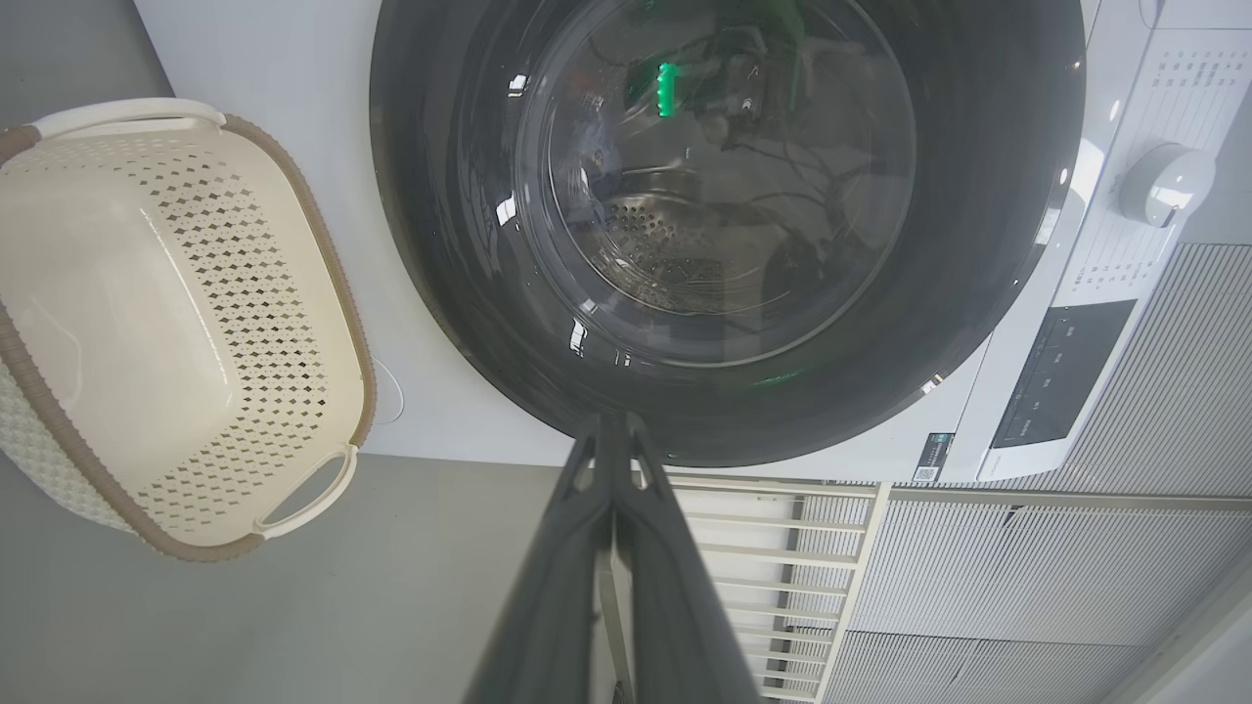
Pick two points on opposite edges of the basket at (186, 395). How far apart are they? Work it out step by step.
Physical size ≈ 29.2 cm
Opposite edges: (186, 101), (186, 558)
Apparent size = 558 − 101 = 457 px
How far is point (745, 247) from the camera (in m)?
0.393
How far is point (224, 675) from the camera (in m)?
0.428
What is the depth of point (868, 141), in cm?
33.1
